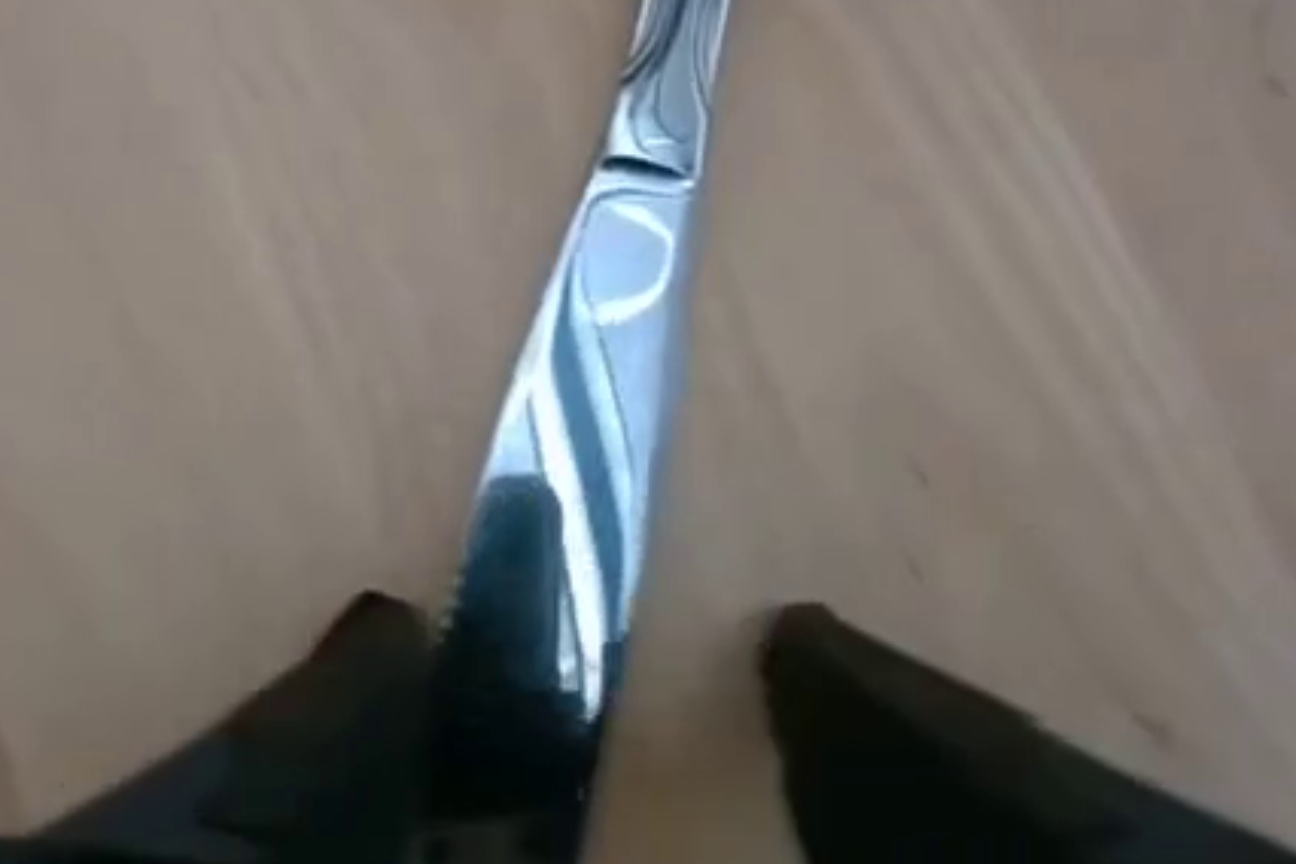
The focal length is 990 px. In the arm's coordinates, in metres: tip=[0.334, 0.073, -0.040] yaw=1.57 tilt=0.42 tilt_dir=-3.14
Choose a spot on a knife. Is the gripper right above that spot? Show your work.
Knife: pixel (552, 564)
Spot straight below the gripper: (603, 631)
Error right in the picture ≈ -0.007 m
Error up in the picture ≈ 0.008 m
Picture right, in the arm's axes = (cos(yaw), sin(yaw)) = (cos(1.57), sin(1.57)) = (0.001, 1.000)
Picture up, in the arm's axes = (-sin(yaw), cos(yaw)) = (-1.000, 0.001)
Move = error right × picture right + error up × picture up = -0.007 × (0.001, 1.000) + 0.008 × (-1.000, 0.001) = (-0.008, -0.007) m
New position = tip + move = (0.334, 0.073) + (-0.008, -0.007) = (0.326, 0.066) m
Length of the move = √((-0.008)² + (-0.007)²) = 0.011 m
Lined up (within 0.02 m)? 0.011 < 0.02, so yes
